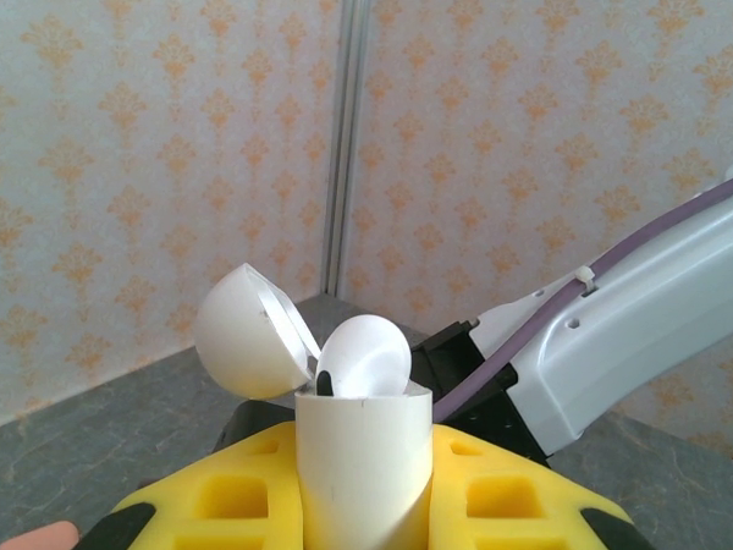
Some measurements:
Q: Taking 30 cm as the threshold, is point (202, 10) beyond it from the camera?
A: yep
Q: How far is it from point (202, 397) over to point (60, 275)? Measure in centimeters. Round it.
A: 23 cm
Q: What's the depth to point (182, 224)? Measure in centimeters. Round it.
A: 69 cm
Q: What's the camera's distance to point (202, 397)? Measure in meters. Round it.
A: 0.62 m
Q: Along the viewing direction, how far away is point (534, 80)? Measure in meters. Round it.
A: 0.71 m
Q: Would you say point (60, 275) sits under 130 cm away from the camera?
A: yep
